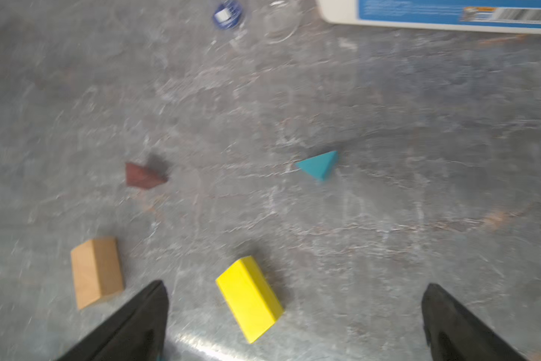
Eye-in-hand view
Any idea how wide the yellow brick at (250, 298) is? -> 3.8 cm.
